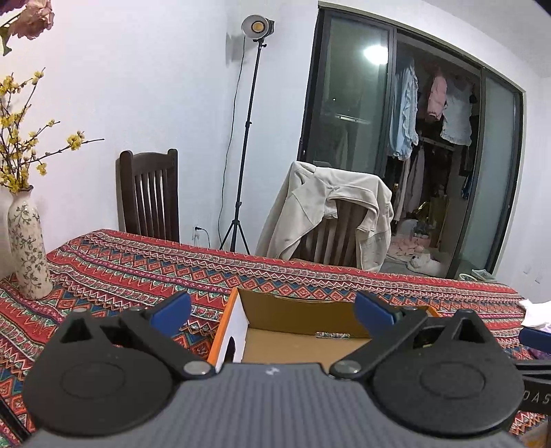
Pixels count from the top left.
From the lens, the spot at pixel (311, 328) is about 0.378 metres away.
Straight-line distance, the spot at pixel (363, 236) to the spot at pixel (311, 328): 0.845 metres.
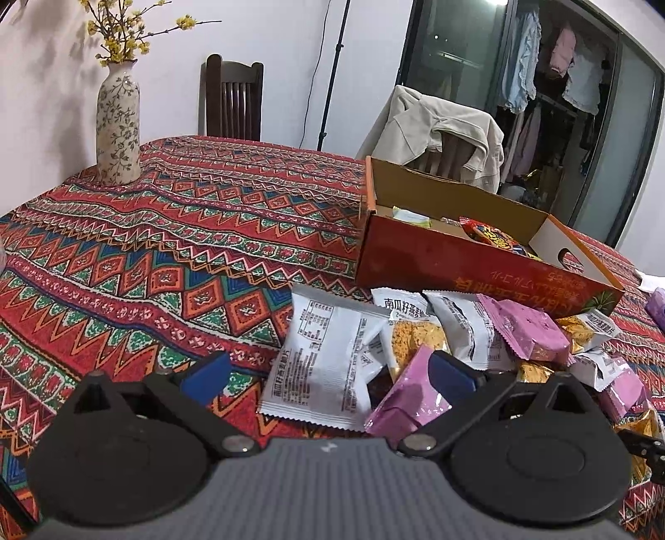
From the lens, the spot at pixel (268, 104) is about 1.197 metres away.
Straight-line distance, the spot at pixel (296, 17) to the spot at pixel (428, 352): 1.584 metres.
